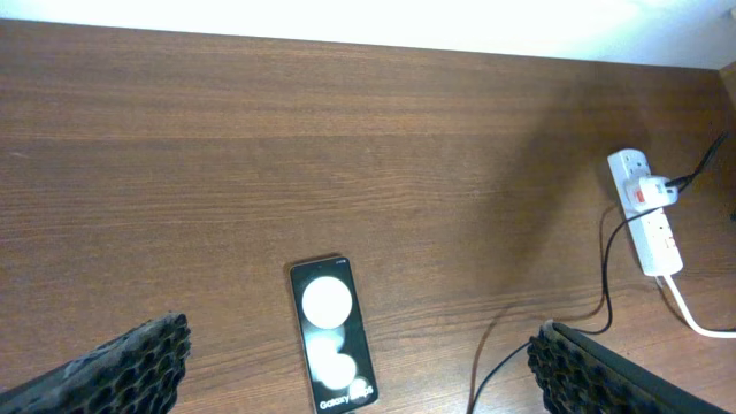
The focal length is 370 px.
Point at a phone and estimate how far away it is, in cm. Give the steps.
Position in the image: (326, 298)
Edge pixels: (303, 342), (363, 330)
Size in the image = √((363 - 303)² + (342 - 330)²) = 61 px
True size ≈ 6.9 cm
Distance = focal length × true size / size in the image = 370 × 6.9 / 61 = 41.9 cm
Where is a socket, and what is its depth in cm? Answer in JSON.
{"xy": [658, 252], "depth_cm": 57.4}
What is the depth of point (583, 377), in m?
0.079
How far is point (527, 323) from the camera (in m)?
0.500
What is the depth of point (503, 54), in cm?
63.1
